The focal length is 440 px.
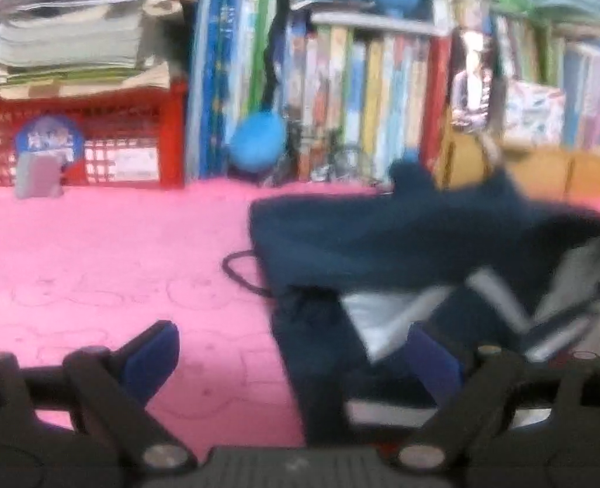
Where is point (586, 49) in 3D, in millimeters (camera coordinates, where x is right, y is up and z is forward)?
(491, 324, 576)

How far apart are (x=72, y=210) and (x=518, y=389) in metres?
0.492

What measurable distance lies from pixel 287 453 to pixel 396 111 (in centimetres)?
61.1

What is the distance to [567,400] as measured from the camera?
7.1 centimetres

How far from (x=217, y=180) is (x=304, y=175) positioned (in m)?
0.118

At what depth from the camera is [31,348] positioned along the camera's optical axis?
9.57 inches

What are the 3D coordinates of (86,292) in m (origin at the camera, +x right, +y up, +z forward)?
(-0.166, -0.039, 0.312)

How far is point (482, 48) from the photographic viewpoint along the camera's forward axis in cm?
59.7

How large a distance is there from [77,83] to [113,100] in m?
0.085

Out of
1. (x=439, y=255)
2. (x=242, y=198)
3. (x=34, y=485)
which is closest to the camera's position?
(x=34, y=485)

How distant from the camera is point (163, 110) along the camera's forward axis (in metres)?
0.504

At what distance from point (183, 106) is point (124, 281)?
269mm

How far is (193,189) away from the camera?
0.543 metres

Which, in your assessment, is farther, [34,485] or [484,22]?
[484,22]

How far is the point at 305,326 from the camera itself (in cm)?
28.0

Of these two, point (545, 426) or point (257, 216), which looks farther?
point (257, 216)

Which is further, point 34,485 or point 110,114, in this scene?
point 110,114

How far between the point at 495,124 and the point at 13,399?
27.34 inches

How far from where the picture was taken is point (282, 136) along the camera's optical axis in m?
0.529

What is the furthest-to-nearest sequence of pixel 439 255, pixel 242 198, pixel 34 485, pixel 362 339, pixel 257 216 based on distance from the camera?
pixel 242 198 → pixel 257 216 → pixel 439 255 → pixel 362 339 → pixel 34 485

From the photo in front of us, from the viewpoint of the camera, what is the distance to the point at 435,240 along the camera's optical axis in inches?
14.71

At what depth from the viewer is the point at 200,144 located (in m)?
0.552

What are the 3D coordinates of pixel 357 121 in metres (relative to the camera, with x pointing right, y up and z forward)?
(0.085, 0.180, 0.624)
